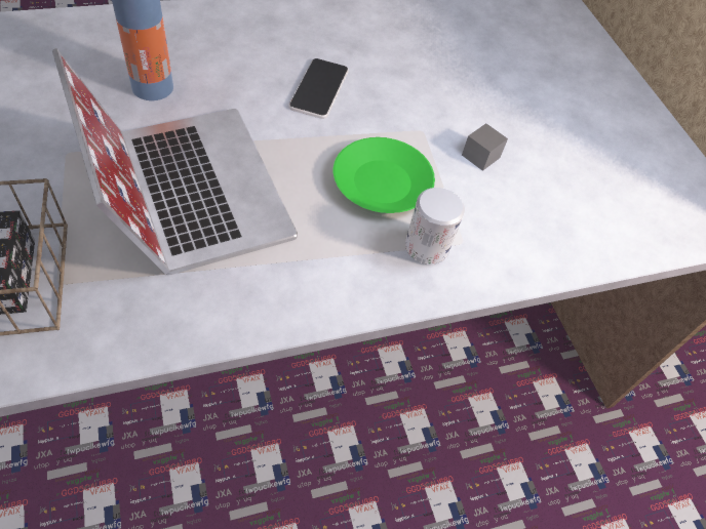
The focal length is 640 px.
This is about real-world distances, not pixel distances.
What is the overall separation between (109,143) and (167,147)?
0.451ft

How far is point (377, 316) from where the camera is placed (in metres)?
0.965

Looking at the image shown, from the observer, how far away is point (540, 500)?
154.8 centimetres

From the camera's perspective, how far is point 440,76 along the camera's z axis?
1311mm

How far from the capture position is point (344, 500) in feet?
4.920

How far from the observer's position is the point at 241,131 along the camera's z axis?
3.749 ft

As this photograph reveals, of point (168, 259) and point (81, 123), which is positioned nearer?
point (81, 123)

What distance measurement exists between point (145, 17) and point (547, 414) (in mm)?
1333

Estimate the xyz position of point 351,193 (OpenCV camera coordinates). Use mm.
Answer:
(-3, -121, 1083)

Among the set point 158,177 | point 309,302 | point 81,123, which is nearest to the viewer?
point 81,123

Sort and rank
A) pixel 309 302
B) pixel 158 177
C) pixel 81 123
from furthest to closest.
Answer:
pixel 158 177 > pixel 309 302 > pixel 81 123

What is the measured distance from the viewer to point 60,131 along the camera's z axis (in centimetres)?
111.4

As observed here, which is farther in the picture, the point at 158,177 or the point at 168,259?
the point at 158,177

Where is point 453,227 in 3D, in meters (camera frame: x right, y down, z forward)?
(0.150, -0.056, 0.955)

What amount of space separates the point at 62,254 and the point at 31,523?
78.3 centimetres

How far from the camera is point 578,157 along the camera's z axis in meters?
1.214

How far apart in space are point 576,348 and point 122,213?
137.0 cm

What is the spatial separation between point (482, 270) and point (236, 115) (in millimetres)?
525

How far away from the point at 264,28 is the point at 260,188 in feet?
1.498

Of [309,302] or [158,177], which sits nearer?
[309,302]

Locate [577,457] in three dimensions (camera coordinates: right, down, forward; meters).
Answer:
(0.573, 0.494, 1.621)

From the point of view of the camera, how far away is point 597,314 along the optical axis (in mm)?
1677

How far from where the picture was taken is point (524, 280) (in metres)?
1.033
